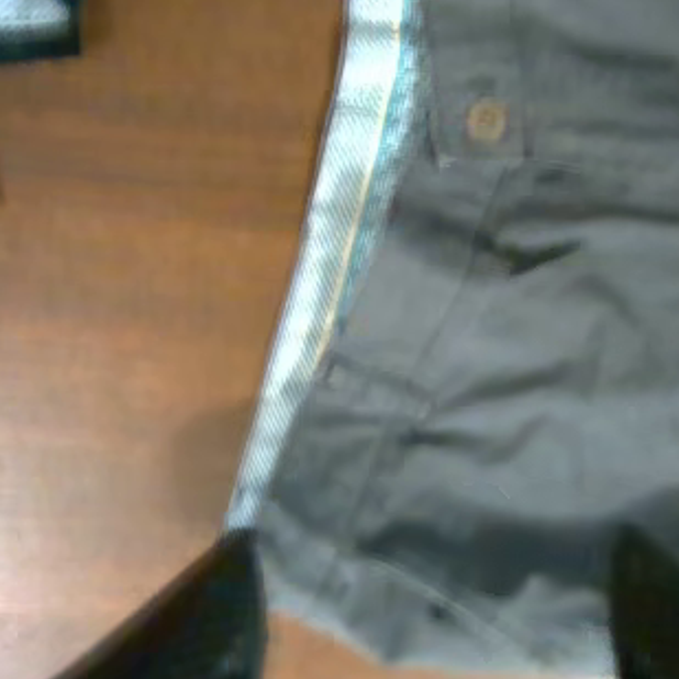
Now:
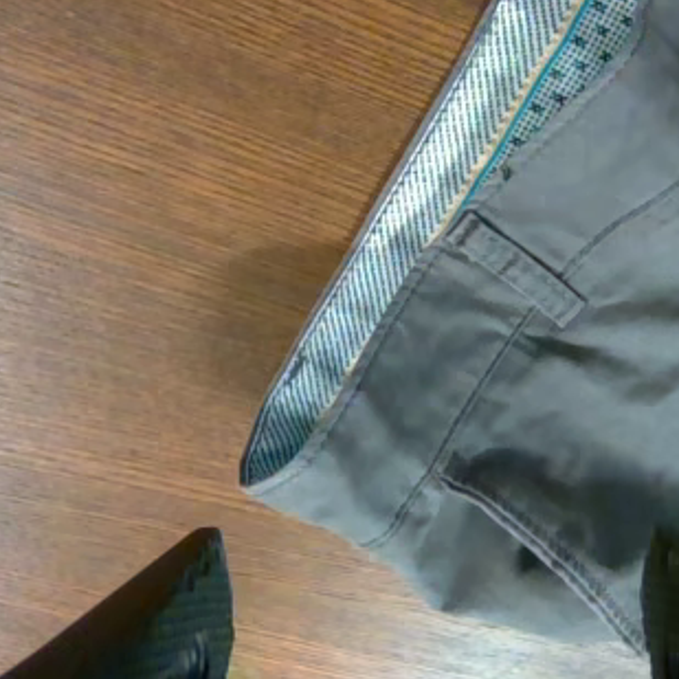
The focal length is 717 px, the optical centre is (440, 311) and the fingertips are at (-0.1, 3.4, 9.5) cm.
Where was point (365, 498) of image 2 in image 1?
[293, 579]
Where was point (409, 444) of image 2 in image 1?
[320, 532]
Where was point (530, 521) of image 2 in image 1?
[423, 575]
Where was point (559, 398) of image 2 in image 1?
[433, 475]
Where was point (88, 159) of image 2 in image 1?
[67, 380]
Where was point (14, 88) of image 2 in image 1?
[12, 346]
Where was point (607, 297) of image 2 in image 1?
[448, 392]
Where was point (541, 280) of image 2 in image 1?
[393, 390]
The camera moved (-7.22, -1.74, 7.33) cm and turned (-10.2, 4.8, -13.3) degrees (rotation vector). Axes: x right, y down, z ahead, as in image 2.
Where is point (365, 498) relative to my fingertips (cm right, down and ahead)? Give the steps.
Same point in image 1: (293, 579)
Lens distortion: small
Without the rotation = (293, 579) rotated by (10.2, -4.8, 13.3) degrees = (195, 401)
Parallax in x = 195 − 365 = -170 px
Pixels from centre = 195 − 440 = -245 px
Depth = (focal length × move right − pixels from centre × move ahead) ÷ parallax = (717 × (-7.22) − (-245) × 7.33) ÷ (-170) = (-5176.74 − (-1795.85)) ÷ (-170) = -3380.89 ÷ (-170) = 19.9 cm
Right of the camera = (x − centre x) × depth ÷ focal length = (365 − 440) × 19.9 ÷ 717 = -2.1 cm
Down from the camera = (y − centre y) × depth ÷ focal length = (498 − 311) × 19.9 ÷ 717 = 5.2 cm
From the fingertips = (right, down, depth) − fingertips = (-2.1, 5.2, 19.9) − (-0.1, 3.4, 9.5) = (-2.0, 1.8, 10.4) cm
Between the fingers? no
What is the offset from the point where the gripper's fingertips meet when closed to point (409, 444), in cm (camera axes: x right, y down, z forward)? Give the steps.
Same point in image 1: (320, 532)
Lens distortion: small
Without the rotation = (320, 532) rotated by (10.2, -4.8, 13.3) degrees = (230, 363)
Parallax in x = 230 − 409 = -179 px
Pixels from centre = 230 − 440 = -210 px
Depth = (focal length × move right − pixels from centre × move ahead) ÷ parallax = (717 × (-7.22) − (-210) × 7.33) ÷ (-179) = (-5176.74 − (-1539.3)) ÷ (-179) = -3637.44 ÷ (-179) = 20.3 cm
Right of the camera = (x − centre x) × depth ÷ focal length = (409 − 440) × 20.3 ÷ 717 = -0.9 cm
Down from the camera = (y − centre y) × depth ÷ focal length = (444 − 311) × 20.3 ÷ 717 = 3.8 cm
From the fingertips = (right, down, depth) − fingertips = (-0.9, 3.8, 20.3) − (-0.1, 3.4, 9.5) = (-0.8, 0.4, 10.8) cm
Between the fingers? no
